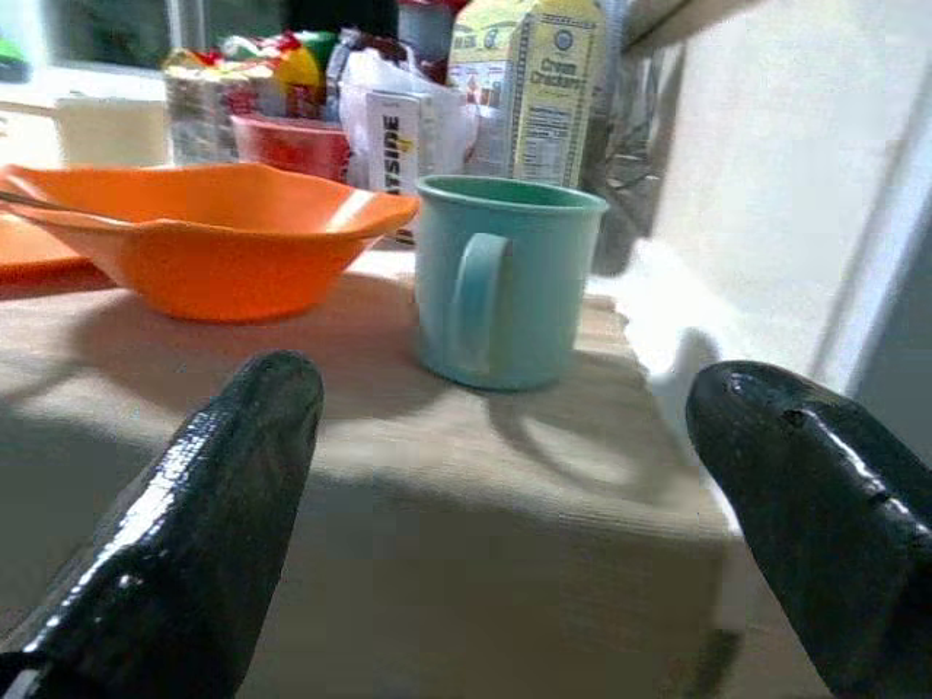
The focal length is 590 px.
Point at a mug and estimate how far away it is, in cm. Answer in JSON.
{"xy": [503, 278], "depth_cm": 21.5}
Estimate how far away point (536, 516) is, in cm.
17.5
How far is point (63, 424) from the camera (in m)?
0.192
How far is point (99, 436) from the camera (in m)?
0.190
